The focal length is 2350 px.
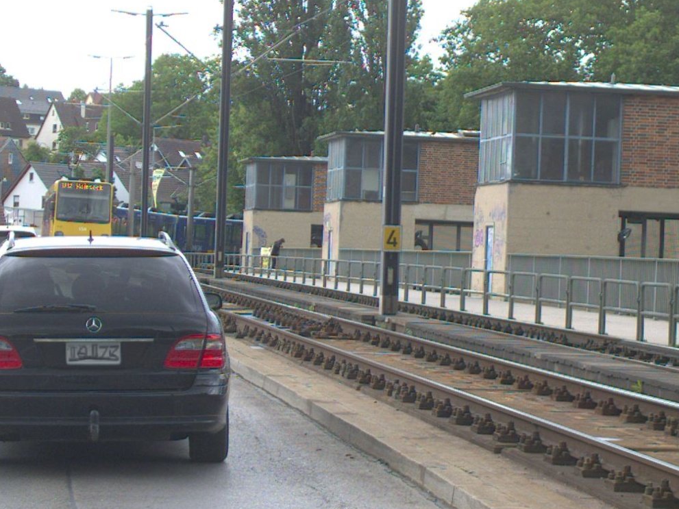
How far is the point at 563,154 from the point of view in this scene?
59.0 m

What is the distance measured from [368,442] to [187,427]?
9.80 feet

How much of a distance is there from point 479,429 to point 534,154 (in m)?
42.0

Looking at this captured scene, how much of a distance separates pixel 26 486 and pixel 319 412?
17.3 feet

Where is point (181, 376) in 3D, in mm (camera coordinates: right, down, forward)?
(-930, 711, 13759)

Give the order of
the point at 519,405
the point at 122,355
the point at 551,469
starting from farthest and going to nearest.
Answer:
the point at 519,405 > the point at 551,469 > the point at 122,355

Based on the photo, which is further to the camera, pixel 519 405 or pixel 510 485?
pixel 519 405

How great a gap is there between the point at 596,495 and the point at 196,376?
242 centimetres

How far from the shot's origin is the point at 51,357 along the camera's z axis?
1367 cm

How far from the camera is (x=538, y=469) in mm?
14914

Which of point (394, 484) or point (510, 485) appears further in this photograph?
point (394, 484)

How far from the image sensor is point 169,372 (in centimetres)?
1373

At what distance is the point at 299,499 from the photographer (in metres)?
13.4

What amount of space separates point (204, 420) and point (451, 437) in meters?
2.64

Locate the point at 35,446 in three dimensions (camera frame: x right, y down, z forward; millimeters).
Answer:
(-1809, 1134, 13905)

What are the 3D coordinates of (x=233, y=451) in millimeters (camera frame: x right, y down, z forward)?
(-654, 1218, 14553)

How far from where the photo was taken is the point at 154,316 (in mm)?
13715

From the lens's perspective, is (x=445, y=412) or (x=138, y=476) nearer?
(x=138, y=476)

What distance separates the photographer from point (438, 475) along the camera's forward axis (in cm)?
1377

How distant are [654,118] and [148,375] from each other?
46659 millimetres

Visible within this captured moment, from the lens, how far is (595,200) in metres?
59.1

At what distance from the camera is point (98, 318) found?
13.7 meters

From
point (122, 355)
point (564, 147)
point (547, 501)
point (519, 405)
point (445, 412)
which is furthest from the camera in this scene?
point (564, 147)
